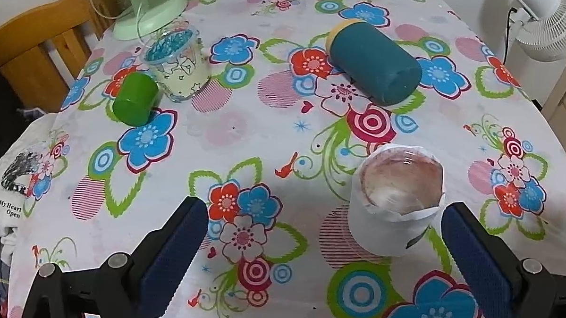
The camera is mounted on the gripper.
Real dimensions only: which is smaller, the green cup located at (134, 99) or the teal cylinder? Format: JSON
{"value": "green cup"}
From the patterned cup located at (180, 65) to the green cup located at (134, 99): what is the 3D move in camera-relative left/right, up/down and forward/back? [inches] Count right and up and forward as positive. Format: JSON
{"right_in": -2.2, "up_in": -1.5, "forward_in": -0.6}
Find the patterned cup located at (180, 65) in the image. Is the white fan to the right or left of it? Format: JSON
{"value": "right"}
